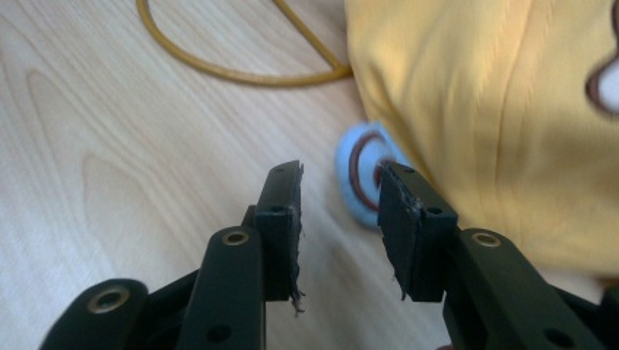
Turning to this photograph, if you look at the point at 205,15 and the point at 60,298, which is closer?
the point at 60,298

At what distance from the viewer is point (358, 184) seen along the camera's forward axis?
12.4 cm

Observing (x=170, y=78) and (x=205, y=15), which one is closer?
(x=170, y=78)

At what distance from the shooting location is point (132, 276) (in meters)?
0.11

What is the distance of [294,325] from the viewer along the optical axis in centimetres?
11.3

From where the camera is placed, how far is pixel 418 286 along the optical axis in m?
0.08

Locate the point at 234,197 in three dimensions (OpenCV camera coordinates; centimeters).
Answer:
(-3.1, 1.0, 13.4)

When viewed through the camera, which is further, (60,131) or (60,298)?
(60,131)

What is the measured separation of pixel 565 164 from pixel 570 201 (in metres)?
0.02

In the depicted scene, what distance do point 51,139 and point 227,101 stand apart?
76 mm

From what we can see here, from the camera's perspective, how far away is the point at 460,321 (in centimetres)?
6.7

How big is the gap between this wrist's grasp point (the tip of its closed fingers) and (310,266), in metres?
0.03

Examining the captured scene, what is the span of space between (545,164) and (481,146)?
0.02 m

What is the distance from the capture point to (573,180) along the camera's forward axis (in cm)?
10.9

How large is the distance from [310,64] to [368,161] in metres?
0.08

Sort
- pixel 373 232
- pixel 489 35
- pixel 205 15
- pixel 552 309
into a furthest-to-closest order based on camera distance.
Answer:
pixel 205 15 > pixel 373 232 > pixel 489 35 > pixel 552 309

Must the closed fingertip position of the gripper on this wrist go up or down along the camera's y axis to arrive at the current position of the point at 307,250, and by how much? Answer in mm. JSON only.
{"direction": "down", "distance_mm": 24}

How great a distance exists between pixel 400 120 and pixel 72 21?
0.18m

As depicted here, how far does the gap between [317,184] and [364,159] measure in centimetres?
2.6

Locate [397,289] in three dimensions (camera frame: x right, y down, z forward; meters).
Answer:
(0.035, 0.045, 0.124)

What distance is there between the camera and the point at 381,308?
120 mm

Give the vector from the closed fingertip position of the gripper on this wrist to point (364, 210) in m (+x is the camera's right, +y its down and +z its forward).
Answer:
(0.013, 0.008, 0.013)

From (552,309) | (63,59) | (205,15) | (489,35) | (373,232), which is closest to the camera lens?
(552,309)

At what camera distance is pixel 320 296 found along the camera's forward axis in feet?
0.39

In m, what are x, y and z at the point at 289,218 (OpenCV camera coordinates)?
(-0.004, 0.010, 0.075)

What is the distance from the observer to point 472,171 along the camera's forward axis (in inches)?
4.63

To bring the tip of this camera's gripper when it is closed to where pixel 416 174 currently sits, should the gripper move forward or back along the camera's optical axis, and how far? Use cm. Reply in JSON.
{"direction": "back", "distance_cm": 2.1}
